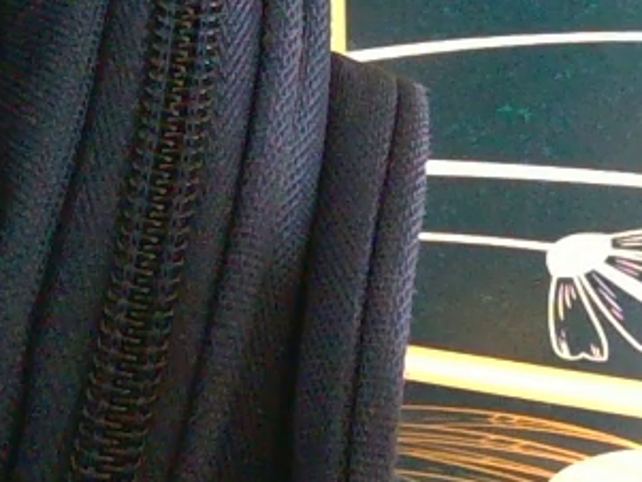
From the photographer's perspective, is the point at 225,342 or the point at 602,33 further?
the point at 602,33

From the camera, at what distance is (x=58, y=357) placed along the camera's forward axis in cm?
8.6

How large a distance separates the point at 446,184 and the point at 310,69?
15.13 inches

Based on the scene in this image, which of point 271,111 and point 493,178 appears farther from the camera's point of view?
point 493,178

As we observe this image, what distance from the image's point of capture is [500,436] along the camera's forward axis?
0.66m

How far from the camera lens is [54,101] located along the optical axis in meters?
0.09

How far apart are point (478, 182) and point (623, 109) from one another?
0.09 m

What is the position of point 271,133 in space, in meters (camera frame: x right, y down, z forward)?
(-0.005, -0.011, 0.090)

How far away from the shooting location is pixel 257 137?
90mm

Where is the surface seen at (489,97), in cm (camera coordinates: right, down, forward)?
(8.3, -7.1, 42.3)

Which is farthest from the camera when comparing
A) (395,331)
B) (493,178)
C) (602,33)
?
(493,178)

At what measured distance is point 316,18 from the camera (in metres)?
0.10

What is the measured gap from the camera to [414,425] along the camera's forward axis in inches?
26.32

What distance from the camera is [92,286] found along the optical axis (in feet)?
0.28

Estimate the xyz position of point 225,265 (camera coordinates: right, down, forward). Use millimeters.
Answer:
(-10, 3, 89)

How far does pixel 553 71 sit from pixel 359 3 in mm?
97

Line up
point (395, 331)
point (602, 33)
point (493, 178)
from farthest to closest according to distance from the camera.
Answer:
1. point (493, 178)
2. point (602, 33)
3. point (395, 331)

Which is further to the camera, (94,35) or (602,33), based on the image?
(602,33)

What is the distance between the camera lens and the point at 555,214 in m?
0.47

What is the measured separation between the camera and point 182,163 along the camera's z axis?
88 millimetres

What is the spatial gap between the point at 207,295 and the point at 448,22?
0.33 metres

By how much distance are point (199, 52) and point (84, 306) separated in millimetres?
29
